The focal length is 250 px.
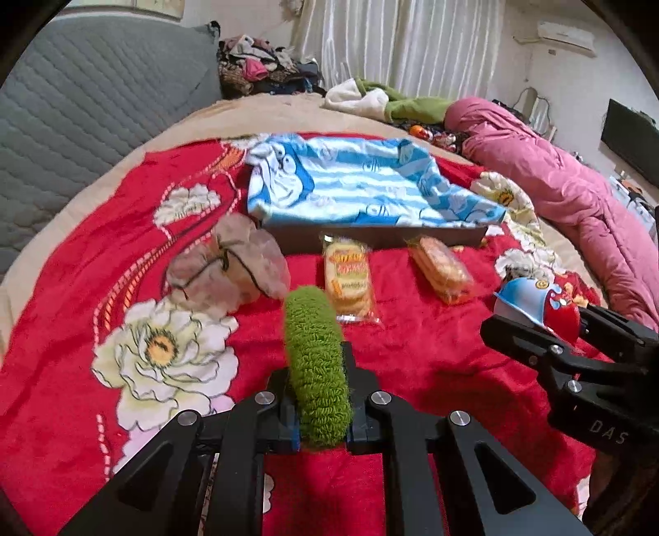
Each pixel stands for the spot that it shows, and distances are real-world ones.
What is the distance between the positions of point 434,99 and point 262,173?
89.6 centimetres

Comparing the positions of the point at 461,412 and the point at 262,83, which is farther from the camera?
the point at 262,83

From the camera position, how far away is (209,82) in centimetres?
101.1

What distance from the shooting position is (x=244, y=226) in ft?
0.67

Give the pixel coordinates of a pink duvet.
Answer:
(577, 206)

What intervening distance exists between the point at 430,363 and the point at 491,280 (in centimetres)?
16.4

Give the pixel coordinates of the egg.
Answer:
(536, 305)

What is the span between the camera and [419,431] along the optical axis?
6.2 cm

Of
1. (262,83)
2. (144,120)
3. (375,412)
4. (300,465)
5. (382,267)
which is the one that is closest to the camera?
(375,412)

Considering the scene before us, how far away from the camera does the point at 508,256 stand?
0.29 metres

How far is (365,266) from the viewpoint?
0.732 ft

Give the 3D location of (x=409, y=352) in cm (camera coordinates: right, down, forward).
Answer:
(6.5, 5.4, 18.5)

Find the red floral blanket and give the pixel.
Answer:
[82,371]

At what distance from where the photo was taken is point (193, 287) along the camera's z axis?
174mm

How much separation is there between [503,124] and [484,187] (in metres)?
0.52

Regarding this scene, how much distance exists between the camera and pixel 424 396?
0.521 ft

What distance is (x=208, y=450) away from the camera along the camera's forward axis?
6.0 centimetres

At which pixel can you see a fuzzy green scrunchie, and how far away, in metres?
(315, 363), 0.077 metres

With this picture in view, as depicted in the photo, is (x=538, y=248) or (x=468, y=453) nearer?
(x=468, y=453)

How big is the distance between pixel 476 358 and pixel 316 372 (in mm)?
169

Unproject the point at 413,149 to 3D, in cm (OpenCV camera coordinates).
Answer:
(16.1, -24.6, 40.3)
